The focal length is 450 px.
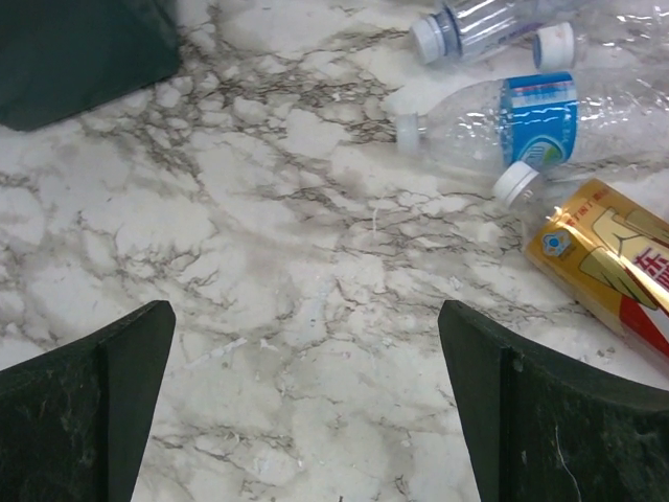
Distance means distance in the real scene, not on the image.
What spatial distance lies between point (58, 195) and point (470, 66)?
0.416 metres

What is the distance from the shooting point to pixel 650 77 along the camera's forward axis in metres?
0.339

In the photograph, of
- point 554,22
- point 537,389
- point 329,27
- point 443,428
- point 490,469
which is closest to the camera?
point 537,389

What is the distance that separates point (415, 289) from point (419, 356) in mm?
51

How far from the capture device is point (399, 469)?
1.073 ft

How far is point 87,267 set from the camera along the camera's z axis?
0.429 meters

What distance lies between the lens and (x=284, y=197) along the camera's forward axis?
394 mm

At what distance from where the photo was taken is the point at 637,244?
0.261 m

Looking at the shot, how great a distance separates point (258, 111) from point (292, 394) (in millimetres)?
253

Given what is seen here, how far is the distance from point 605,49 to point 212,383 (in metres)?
0.411

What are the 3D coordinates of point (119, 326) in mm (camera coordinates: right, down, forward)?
(-55, 20, 115)

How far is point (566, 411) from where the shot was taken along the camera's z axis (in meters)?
0.075

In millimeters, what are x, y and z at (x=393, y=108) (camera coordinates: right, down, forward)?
(50, -121, 387)

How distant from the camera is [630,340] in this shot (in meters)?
0.281

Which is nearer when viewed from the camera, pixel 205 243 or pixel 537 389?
pixel 537 389

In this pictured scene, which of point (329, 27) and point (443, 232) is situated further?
point (329, 27)

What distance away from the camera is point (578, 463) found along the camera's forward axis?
7.1 cm

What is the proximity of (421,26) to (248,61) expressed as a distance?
0.173 m

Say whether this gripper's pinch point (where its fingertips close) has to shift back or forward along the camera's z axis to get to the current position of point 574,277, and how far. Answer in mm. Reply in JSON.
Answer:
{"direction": "forward", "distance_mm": 132}

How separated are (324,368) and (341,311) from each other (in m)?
0.047

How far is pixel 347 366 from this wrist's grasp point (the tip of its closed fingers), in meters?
0.215

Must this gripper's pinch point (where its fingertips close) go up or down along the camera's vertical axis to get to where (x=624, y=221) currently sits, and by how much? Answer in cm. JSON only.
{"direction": "up", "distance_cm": 3.7}

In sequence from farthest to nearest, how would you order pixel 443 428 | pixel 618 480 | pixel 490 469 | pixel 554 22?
pixel 554 22, pixel 443 428, pixel 490 469, pixel 618 480

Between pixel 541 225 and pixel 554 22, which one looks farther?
pixel 554 22

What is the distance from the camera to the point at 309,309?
368 mm

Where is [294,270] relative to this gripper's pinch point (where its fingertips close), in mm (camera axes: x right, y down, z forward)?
(-24, -3, 230)

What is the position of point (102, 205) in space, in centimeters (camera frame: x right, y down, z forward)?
(-22.8, -4.5, 44.0)
